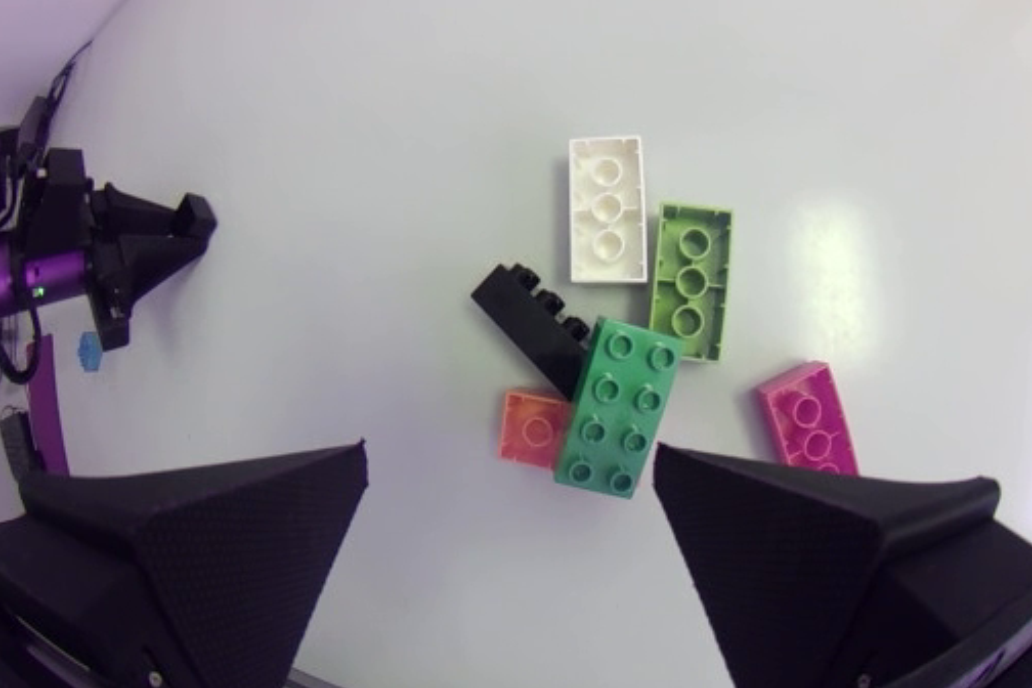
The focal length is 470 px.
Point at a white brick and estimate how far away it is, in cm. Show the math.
Location: (609, 201)
Endpoints: (569, 212), (645, 209)
Apparent span = sqrt((645 - 569)^2 + (212 - 209)^2) = 76 px
Real span: about 3.2 cm
Depth = focal length * real span / apparent span = 470 * 3.2 / 76 = 19.8 cm
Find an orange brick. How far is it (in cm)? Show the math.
Location: (535, 424)
Endpoints: (521, 464), (539, 392)
Apparent span = sqrt((539 - 521)^2 + (464 - 392)^2) = 74 px
Real span: about 3.3 cm
Depth = focal length * real span / apparent span = 470 * 3.3 / 74 = 21.0 cm
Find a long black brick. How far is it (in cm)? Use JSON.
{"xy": [533, 326], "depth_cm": 18.5}
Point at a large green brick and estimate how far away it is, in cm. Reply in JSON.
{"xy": [621, 408], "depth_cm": 16.2}
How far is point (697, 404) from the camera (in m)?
0.20
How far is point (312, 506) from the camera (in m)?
0.08
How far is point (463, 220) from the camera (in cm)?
22.6
